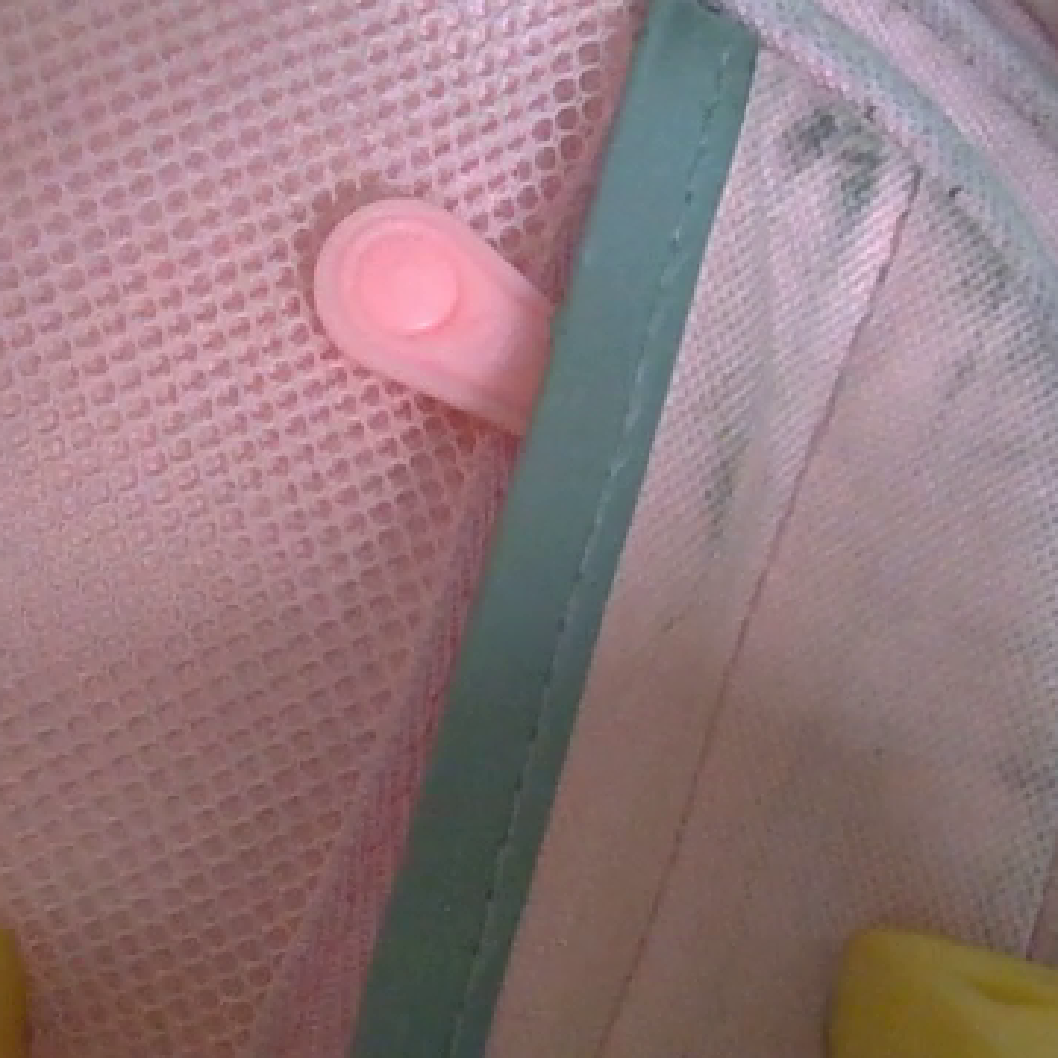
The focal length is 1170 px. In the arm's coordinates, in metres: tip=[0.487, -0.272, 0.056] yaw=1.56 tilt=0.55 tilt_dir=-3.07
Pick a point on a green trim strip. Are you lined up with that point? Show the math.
Green trim strip: at (548, 648)
Where the gripper would land: (426, 988)
Error right in the picture ≈ 0.010 m
Error up in the picture ≈ 0.027 m
Picture right, in the arm's axes = (cos(yaw), sin(yaw)) = (cos(1.56), sin(1.56)) = (0.011, 1.000)
Picture up, in the arm's axes = (-sin(yaw), cos(yaw)) = (-1.000, 0.011)
Move = error right × picture right + error up × picture up = 0.010 × (0.011, 1.000) + 0.027 × (-1.000, 0.011) = (-0.027, 0.010) m
New position = tip + move = (0.487, -0.272) + (-0.027, 0.010) = (0.460, -0.262) m
Distance to move = √((-0.027)² + 0.010²) = 0.029 m
Lined up (within 0.02 m)? 0.029 ≥ 0.02, so no
